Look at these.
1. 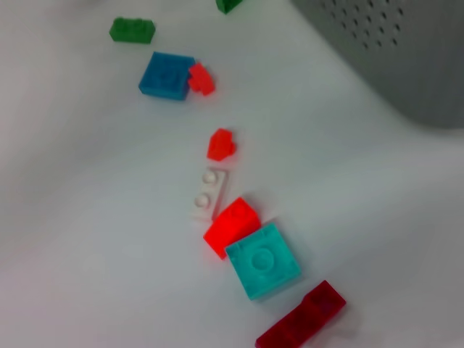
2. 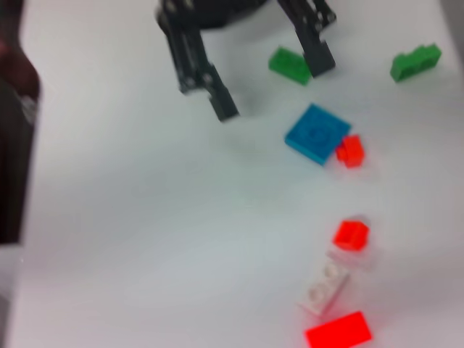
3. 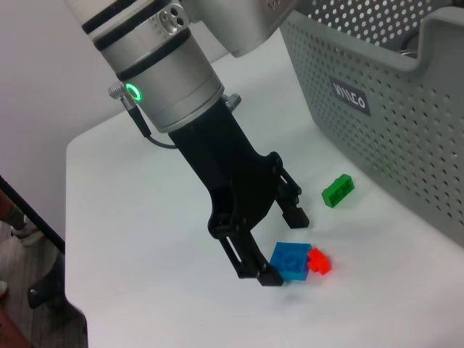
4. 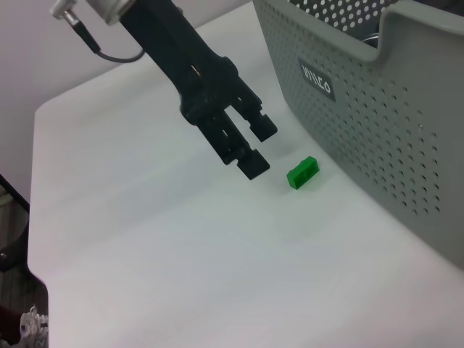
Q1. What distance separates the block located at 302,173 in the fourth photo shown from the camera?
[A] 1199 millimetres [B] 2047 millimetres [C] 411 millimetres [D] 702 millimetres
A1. C

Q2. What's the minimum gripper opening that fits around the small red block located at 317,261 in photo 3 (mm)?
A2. 22 millimetres

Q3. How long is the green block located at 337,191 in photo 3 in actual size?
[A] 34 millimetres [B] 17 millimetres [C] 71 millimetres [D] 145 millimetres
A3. A

